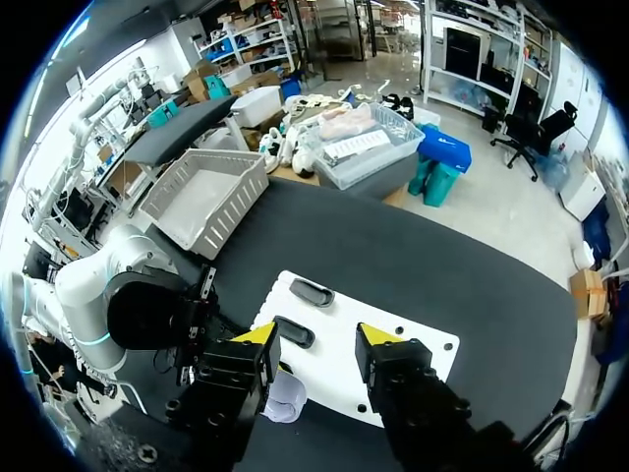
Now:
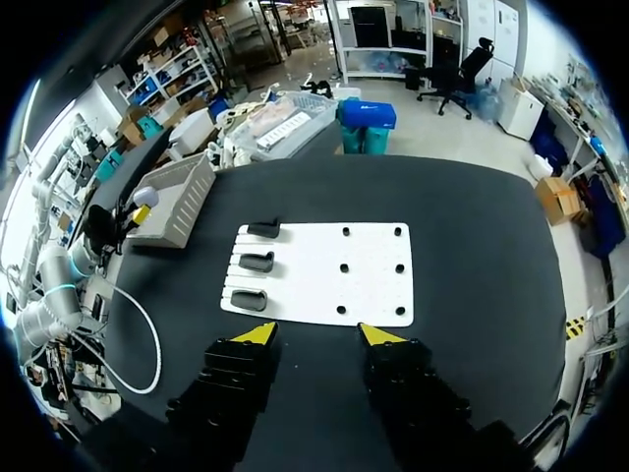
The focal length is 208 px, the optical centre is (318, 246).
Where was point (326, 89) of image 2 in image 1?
[409, 109]
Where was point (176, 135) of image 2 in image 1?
[239, 105]
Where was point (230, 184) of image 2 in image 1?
[282, 203]
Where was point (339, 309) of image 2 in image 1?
[360, 407]
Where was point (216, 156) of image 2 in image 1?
[275, 145]
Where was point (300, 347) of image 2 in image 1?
[308, 421]
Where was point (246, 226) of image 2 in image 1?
[289, 276]
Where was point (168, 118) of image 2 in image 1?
[237, 83]
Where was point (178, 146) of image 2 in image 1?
[239, 116]
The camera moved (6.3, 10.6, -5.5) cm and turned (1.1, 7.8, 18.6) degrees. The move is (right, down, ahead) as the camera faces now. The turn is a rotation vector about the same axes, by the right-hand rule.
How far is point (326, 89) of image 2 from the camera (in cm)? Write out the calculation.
In image 1: (409, 109)
Lens distortion: too large to triangulate
Estimated depth ≈ 97.3 cm
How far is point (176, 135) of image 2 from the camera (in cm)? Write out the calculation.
In image 1: (239, 105)
Lens distortion: too large to triangulate
Estimated depth ≈ 120.1 cm
